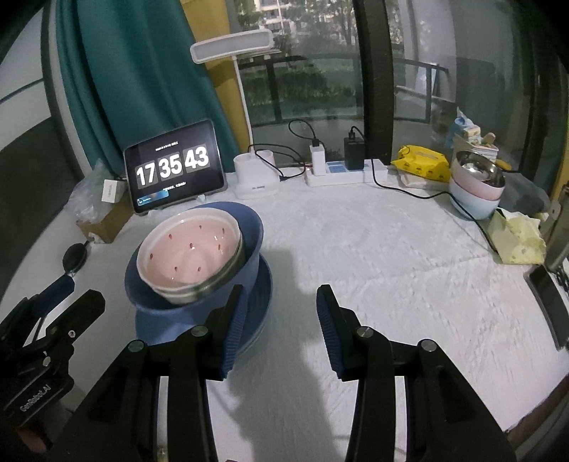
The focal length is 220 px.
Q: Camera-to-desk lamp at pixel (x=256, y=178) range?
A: About 0.481 m from the camera.
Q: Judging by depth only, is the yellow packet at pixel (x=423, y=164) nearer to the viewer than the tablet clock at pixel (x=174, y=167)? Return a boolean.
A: True
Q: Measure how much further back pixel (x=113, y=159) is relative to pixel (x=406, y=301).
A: Pixel (x=113, y=159) is 0.262 m farther back.
